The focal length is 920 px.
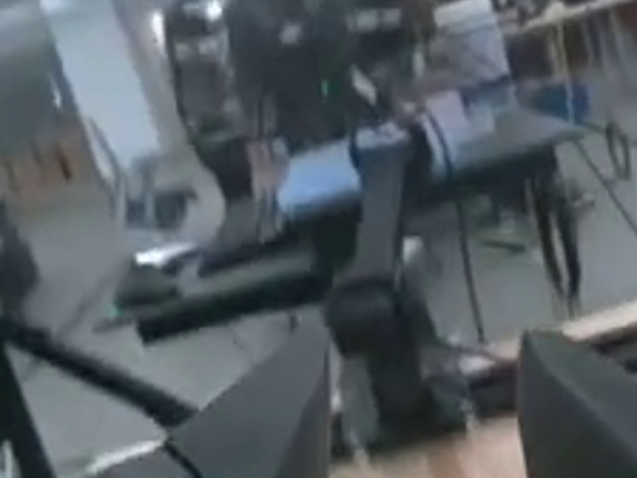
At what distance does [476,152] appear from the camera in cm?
142.9

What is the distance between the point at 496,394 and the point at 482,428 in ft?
0.155

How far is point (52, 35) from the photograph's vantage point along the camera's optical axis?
4.469 metres

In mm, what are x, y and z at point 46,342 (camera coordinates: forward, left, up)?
(862, 251, -95)

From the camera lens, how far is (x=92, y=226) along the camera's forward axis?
437.8 cm

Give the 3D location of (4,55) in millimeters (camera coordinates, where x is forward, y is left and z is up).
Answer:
(4472, 1522, 892)

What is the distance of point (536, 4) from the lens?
15.334ft

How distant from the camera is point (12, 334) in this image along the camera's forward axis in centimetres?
85.4

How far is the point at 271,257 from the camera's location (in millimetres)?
1460

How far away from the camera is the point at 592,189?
4653mm

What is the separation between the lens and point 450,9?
5.463ft

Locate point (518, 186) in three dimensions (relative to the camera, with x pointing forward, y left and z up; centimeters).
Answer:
(144.1, -31.5, 8.3)

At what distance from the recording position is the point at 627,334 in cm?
92.2
